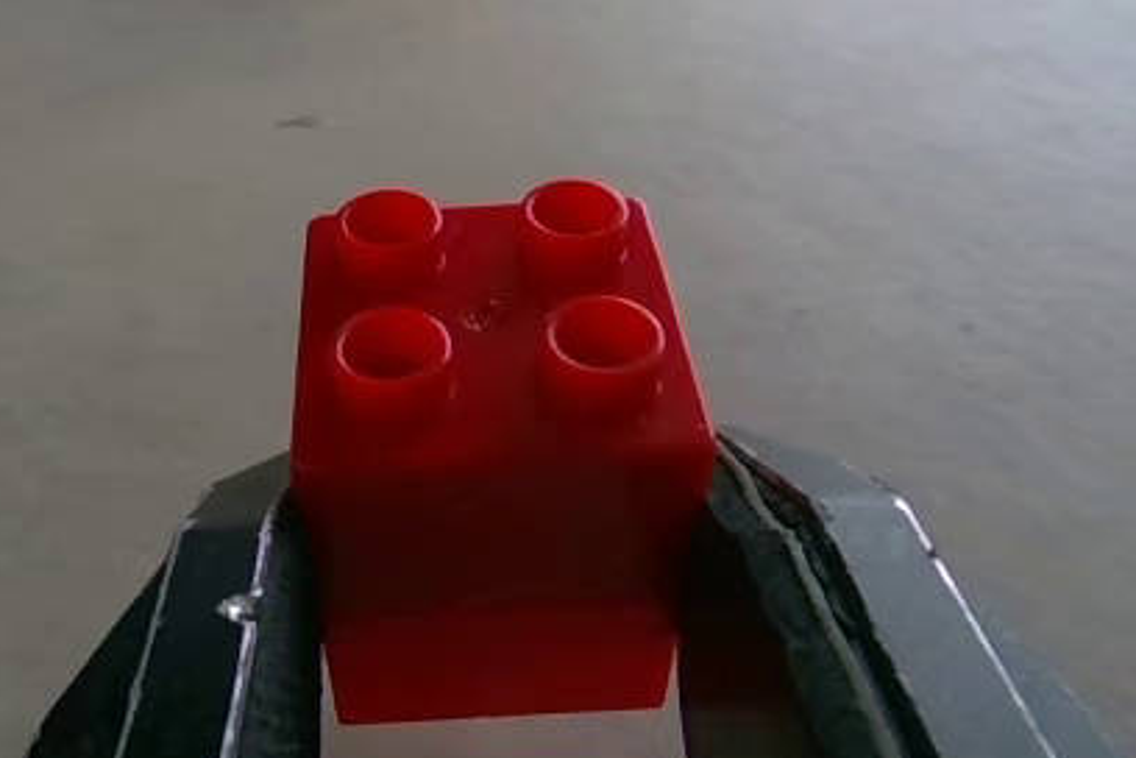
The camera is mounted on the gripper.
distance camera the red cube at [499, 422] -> Approximately 80 mm.
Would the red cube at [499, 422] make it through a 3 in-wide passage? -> Yep
